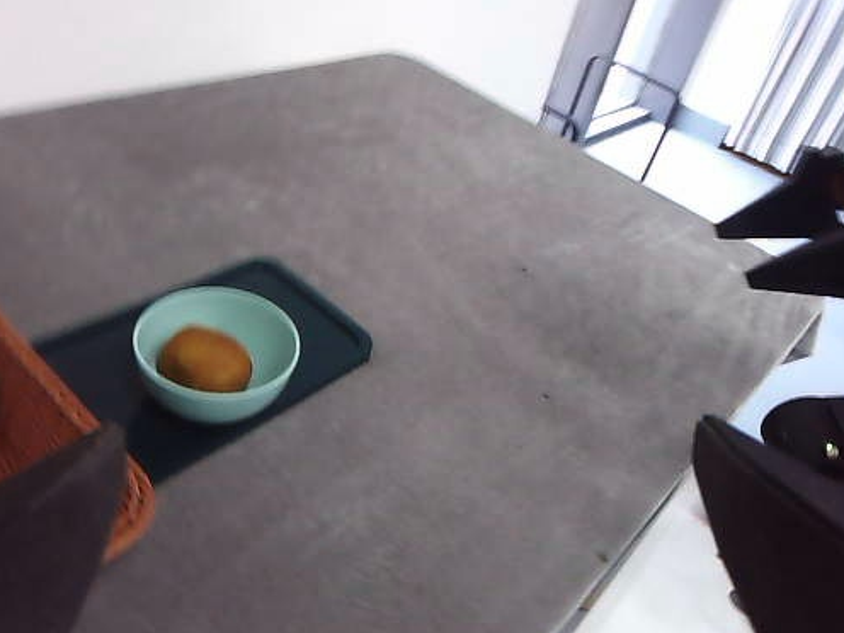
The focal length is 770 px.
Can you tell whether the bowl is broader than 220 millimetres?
no
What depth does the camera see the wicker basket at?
496 millimetres from the camera.
